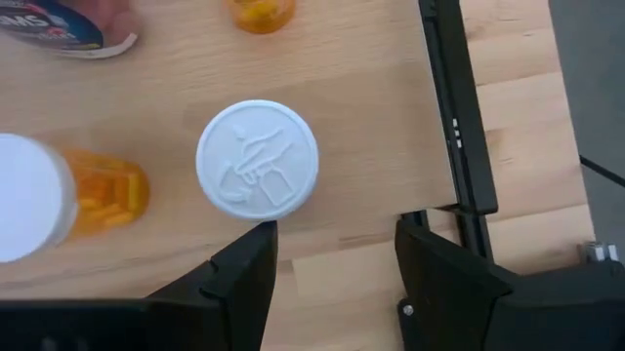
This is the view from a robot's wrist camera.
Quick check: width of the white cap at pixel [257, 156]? 3.8 cm
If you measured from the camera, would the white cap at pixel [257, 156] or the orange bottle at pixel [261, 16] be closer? The white cap
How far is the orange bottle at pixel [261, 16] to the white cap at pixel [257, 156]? 10.8 cm
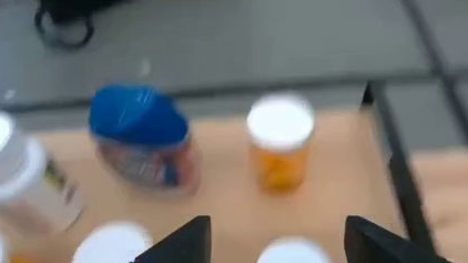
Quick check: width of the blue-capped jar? 6.3 cm
